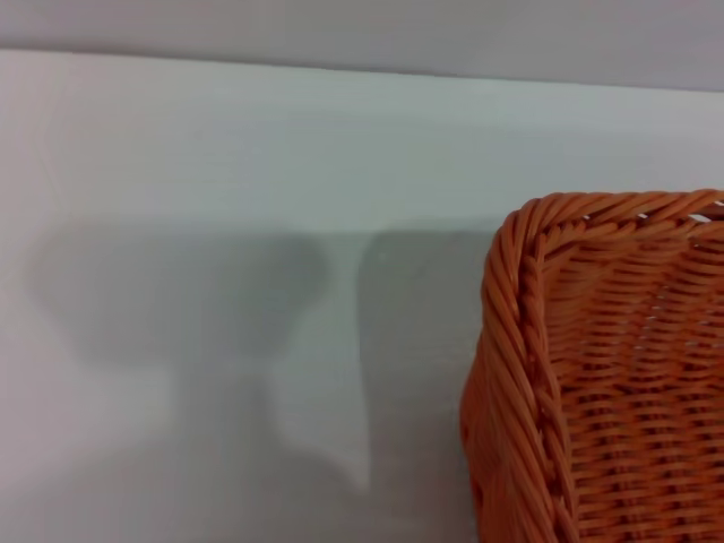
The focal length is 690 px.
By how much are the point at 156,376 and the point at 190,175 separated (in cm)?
8.9

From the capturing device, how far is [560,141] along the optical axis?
0.347 m

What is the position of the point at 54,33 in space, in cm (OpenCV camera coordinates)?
(-12.5, -10.1, 29.2)

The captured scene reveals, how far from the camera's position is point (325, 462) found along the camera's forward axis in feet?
0.835

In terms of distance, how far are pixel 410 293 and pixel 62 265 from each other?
139 millimetres

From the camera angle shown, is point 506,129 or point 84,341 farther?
point 506,129

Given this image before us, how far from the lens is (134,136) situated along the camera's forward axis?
0.967 ft

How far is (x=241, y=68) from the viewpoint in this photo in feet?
1.042

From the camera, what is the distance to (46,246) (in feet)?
0.879

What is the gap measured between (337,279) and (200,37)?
12.1 centimetres

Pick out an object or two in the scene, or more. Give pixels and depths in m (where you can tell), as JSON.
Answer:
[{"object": "table", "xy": [227, 169], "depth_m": 0.298}, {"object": "basket", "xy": [611, 372]}]

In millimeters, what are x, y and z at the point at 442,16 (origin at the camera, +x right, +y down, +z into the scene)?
(38, -110, 296)

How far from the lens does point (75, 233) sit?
10.72 inches

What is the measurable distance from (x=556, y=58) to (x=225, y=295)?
194 millimetres

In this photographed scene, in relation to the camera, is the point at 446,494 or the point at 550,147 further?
the point at 550,147

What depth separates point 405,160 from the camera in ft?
1.051

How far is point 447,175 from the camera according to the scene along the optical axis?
1.058ft
